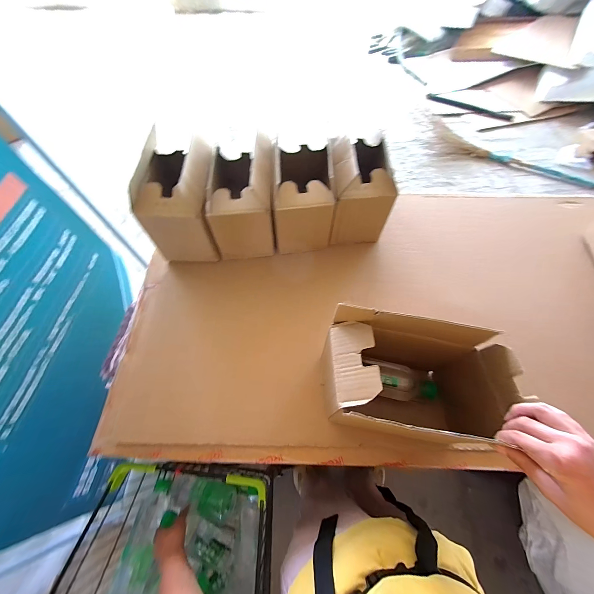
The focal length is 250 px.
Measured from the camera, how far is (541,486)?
0.850 ft

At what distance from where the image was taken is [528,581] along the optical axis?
36.05 inches

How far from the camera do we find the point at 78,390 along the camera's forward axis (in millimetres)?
745

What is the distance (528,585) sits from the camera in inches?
35.88

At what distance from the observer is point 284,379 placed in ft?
2.33

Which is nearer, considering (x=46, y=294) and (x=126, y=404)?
(x=126, y=404)

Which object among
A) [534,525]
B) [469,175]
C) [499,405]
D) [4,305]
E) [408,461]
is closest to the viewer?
[499,405]

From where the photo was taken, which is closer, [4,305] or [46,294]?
[4,305]

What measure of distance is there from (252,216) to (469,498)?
1.38m

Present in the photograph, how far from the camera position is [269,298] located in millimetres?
739

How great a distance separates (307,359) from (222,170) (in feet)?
1.81

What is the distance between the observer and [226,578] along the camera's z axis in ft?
1.94

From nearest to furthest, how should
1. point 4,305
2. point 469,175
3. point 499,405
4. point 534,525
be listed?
1. point 499,405
2. point 4,305
3. point 534,525
4. point 469,175

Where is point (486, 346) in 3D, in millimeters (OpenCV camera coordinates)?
(274, 71, 367)

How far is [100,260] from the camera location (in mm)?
774

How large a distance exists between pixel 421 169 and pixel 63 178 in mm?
2200

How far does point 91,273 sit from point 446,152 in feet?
7.96

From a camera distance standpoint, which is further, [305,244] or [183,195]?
[305,244]

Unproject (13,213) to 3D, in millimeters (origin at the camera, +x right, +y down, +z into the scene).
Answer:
(-605, -178, 539)

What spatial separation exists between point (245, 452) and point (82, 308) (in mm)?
642

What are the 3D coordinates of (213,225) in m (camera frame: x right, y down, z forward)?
(-0.175, -0.150, 0.530)

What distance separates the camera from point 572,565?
63.7 cm

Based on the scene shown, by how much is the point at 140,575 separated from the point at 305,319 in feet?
2.25
